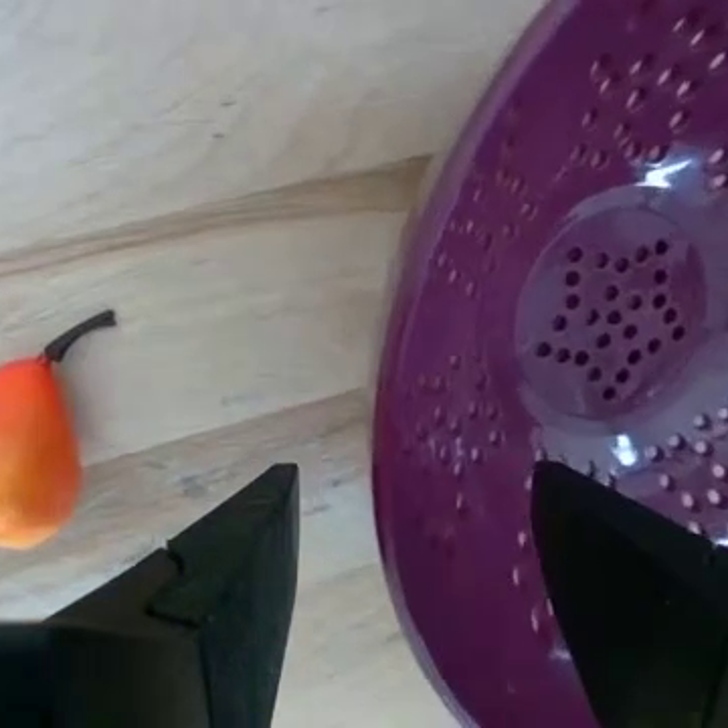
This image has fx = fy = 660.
How would you describe where the purple colander at x=694, y=286 is, relative to the fingers, on all three gripper axes?
6.8cm right, 2.3cm up and 5.0cm forward

